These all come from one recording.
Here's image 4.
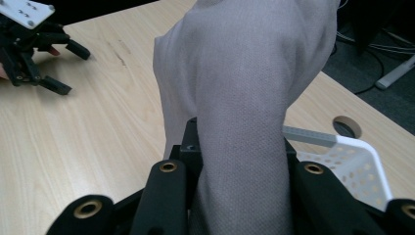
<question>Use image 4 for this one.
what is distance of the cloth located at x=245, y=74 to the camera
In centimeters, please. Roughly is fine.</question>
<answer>~7 cm</answer>
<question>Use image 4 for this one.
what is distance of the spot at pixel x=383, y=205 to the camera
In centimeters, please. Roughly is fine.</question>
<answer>~23 cm</answer>
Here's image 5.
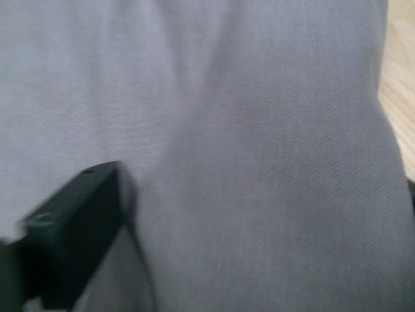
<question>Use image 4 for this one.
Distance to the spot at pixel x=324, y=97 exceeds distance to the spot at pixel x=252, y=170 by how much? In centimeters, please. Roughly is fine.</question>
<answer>~34 cm</answer>
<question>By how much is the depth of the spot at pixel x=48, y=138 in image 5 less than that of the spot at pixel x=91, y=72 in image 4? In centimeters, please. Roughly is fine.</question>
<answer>30 cm</answer>
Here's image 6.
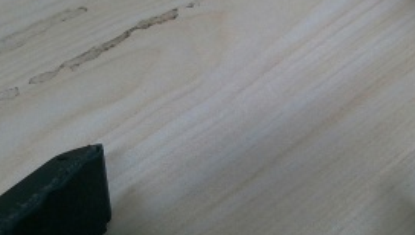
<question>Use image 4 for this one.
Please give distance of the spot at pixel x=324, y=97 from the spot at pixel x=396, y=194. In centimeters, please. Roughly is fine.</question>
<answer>~19 cm</answer>
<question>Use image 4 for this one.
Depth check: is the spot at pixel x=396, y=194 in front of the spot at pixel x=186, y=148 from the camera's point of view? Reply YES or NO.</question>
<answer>NO</answer>
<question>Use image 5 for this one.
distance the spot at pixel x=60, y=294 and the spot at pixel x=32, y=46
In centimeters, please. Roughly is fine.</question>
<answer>~12 cm</answer>
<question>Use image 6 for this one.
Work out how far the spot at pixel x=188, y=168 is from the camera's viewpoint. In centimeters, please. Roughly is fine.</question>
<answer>~11 cm</answer>
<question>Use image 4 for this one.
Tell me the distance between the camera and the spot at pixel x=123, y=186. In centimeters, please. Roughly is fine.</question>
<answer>~29 cm</answer>
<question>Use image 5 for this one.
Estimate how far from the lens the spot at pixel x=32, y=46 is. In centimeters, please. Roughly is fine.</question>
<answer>~13 cm</answer>
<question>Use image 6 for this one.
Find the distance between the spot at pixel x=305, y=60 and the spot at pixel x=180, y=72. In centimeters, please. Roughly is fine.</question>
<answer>~5 cm</answer>
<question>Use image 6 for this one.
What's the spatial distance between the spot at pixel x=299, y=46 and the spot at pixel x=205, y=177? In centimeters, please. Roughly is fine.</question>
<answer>~6 cm</answer>
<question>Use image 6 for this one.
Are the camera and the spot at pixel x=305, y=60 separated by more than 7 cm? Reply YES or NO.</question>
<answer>YES</answer>
